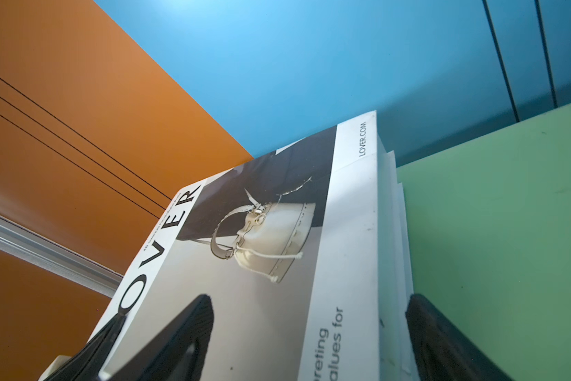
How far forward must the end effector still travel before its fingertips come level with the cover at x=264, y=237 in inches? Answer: 2.6
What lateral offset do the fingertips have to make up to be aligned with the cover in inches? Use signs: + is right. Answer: -1.2
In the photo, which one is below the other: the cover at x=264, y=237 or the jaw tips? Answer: the jaw tips
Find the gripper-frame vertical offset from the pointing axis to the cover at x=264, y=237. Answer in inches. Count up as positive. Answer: -1.0
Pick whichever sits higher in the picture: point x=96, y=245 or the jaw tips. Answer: point x=96, y=245
